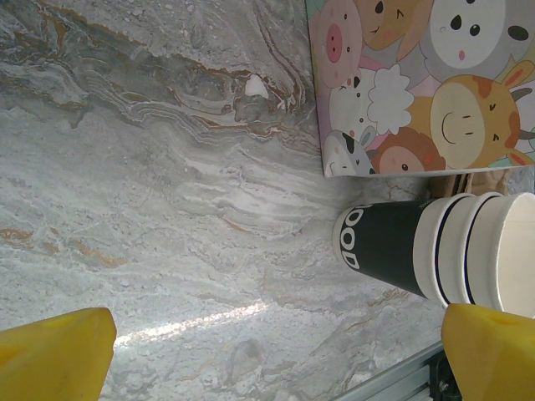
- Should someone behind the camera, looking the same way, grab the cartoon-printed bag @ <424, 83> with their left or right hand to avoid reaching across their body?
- Right
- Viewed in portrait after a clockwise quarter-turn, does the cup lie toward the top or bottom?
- Bottom
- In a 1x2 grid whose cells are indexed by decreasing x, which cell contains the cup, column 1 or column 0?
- Column 0
